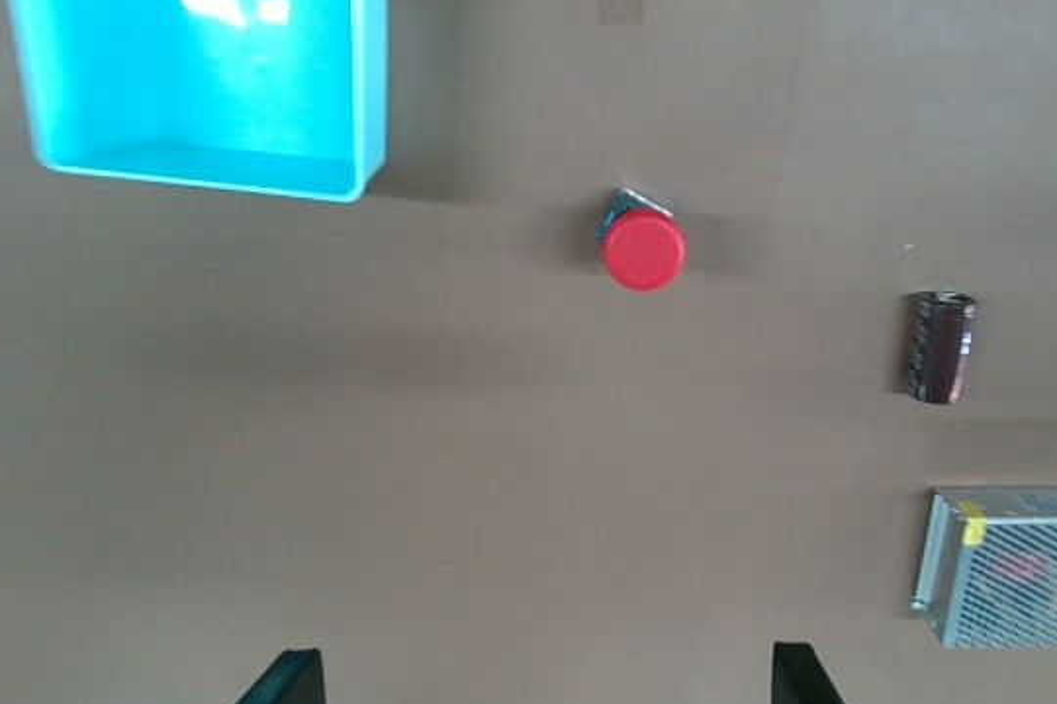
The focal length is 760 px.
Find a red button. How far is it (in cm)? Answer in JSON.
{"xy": [643, 249], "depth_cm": 36.9}
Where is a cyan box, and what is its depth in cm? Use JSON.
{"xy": [183, 69], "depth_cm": 40.1}
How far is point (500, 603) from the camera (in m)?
0.535
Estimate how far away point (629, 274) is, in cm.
37.4
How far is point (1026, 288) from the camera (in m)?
0.453
